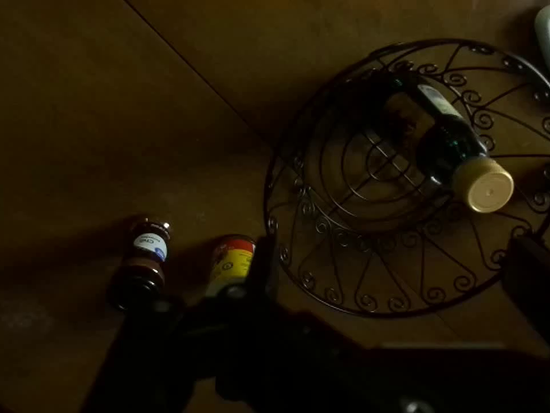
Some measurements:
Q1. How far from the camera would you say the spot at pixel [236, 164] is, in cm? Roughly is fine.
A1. 48 cm.

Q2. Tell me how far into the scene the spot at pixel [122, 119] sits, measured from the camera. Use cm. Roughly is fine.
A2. 45 cm.

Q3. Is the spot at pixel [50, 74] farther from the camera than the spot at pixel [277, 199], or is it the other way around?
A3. The spot at pixel [277, 199].

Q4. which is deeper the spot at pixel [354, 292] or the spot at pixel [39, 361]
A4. The spot at pixel [39, 361].

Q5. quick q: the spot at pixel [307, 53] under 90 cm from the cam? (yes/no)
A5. Yes.

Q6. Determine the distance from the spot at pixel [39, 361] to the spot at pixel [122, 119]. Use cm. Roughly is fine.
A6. 38 cm.

